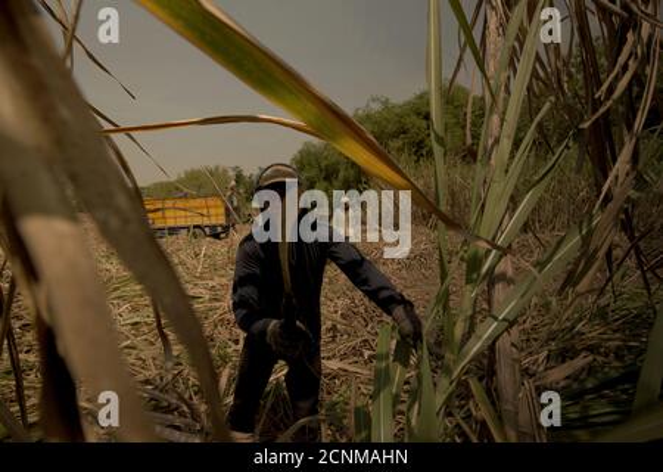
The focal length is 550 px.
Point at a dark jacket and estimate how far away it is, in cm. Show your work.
Location: (304, 280)
Opposite edges: (233, 285), (386, 278)
Span in pixels = sqrt((386 - 233)^2 + (285 - 278)^2) = 153 px
Physical span: about 87.7 cm
Depth = focal length * physical span / span in pixels = 550 * 87.7 / 153 = 315.3 cm
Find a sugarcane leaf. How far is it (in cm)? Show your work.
Location: (212, 123)
Opposite edges: (103, 130), (313, 130)
Span in pixels = 313 - 103 = 210 px
Physical span: about 45.4 cm
Depth = focal length * physical span / span in pixels = 550 * 45.4 / 210 = 118.9 cm
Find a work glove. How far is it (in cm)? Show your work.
Location: (288, 339)
Opposite edges: (267, 329), (310, 348)
Span in pixels = sqrt((310 - 267)^2 + (348 - 329)^2) = 47 px
Physical span: about 23.0 cm
Depth = focal length * physical span / span in pixels = 550 * 23.0 / 47 = 269.1 cm
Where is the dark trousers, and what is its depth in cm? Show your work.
Location: (260, 378)
Opposite edges: (236, 382), (318, 390)
Span in pixels = sqrt((318 - 236)^2 + (390 - 382)^2) = 82 px
Physical span: about 47.2 cm
Depth = focal length * physical span / span in pixels = 550 * 47.2 / 82 = 316.6 cm
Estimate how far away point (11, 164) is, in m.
0.868
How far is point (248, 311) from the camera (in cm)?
311.4
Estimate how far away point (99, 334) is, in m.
0.877
